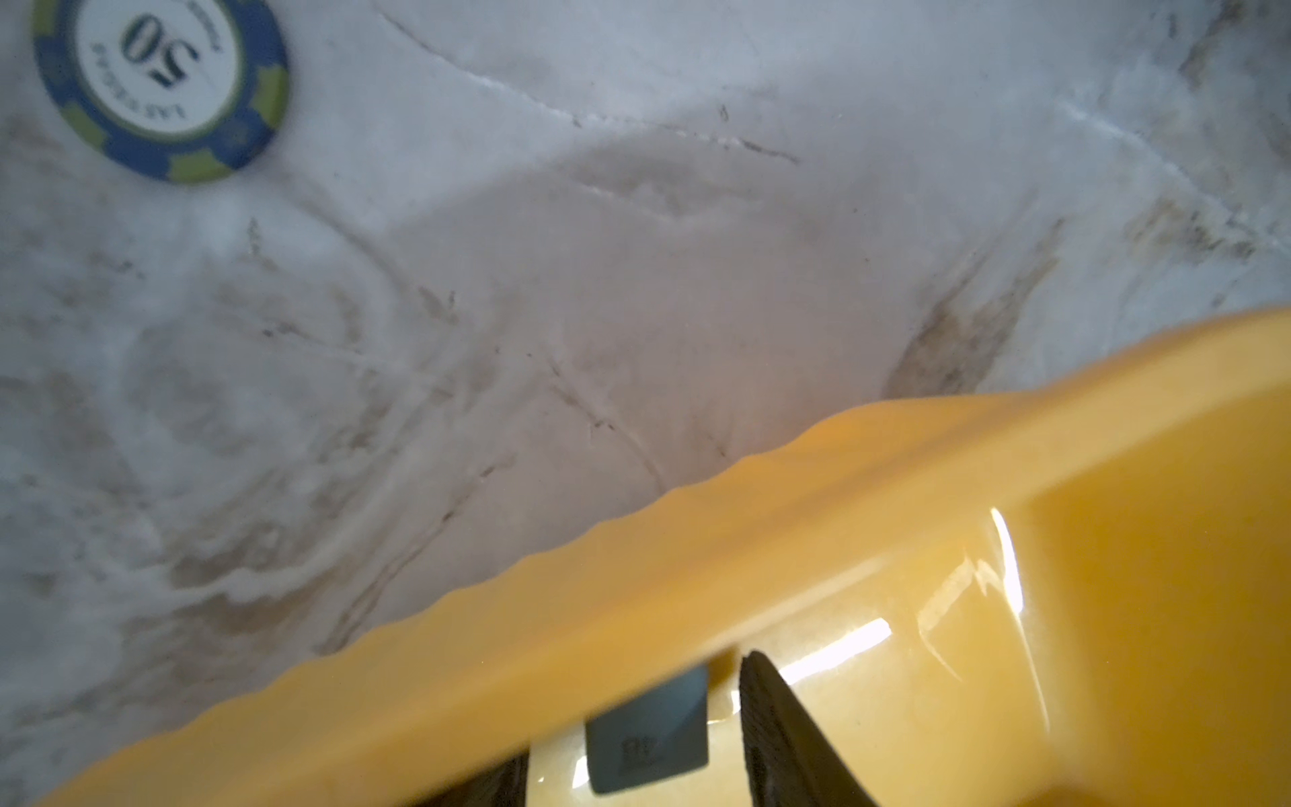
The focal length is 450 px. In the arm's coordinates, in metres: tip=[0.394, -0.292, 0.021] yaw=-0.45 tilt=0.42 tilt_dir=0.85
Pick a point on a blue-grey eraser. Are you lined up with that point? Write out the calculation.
Blue-grey eraser: pixel (649, 740)
Where the gripper would land: (638, 676)
Gap right in the picture ≈ 0.002 m
Gap up in the picture ≈ -0.008 m
Picture right, in the arm's axes = (cos(yaw), sin(yaw)) = (cos(-0.45), sin(-0.45)) = (0.900, -0.435)
Picture up, in the arm's axes = (-sin(yaw), cos(yaw)) = (0.435, 0.900)
Move = gap right · picture right + gap up · picture up = 0.002 · (0.900, -0.435) + (-0.008) · (0.435, 0.900) = (-0.002, -0.008) m
Goal = tip + move = (0.394, -0.292) + (-0.002, -0.008) = (0.392, -0.300) m
Length of the move = √((-0.002)² + (-0.008)²) = 0.008 m
Lined up (within 0.02 m)? 0.008 < 0.02, so yes
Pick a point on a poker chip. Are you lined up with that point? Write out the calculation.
Poker chip: pixel (160, 85)
Where the gripper would land: (638, 676)
Gap right in the picture ≈ -0.084 m
Gap up in the picture ≈ 0.107 m
Picture right, in the arm's axes = (cos(yaw), sin(yaw)) = (cos(-0.45), sin(-0.45)) = (0.900, -0.435)
Picture up, in the arm's axes = (-sin(yaw), cos(yaw)) = (0.435, 0.900)
Move = gap right · picture right + gap up · picture up = -0.084 · (0.900, -0.435) + 0.107 · (0.435, 0.900) = (-0.029, 0.133) m
Goal = tip + move = (0.394, -0.292) + (-0.029, 0.133) = (0.365, -0.159) m
Length of the move = √((-0.029)² + 0.133²) = 0.136 m
Lined up (within 0.02 m)? 0.136 ≥ 0.02, so no
